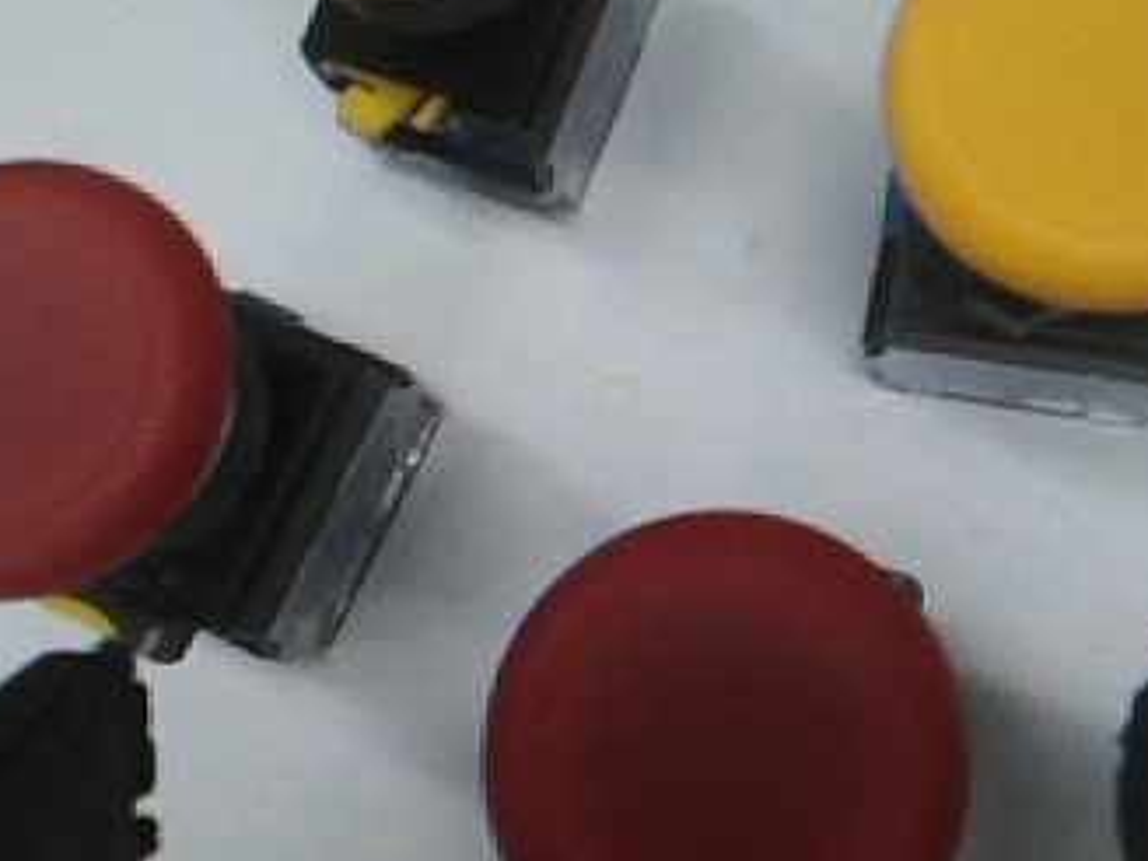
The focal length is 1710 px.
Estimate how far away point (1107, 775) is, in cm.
20.2
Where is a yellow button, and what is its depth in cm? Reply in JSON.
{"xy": [1125, 61], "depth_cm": 14.1}
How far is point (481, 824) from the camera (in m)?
0.21
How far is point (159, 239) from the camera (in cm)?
14.8
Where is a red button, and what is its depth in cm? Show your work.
Position in the image: (722, 726)
Edges: (488, 763), (964, 763)
Span in pixels = 964 − 488 = 476 px
Actual span ≈ 3.7 cm
Depth = focal length × actual span / span in pixels = 1710 × 3.7 / 476 = 13.3 cm
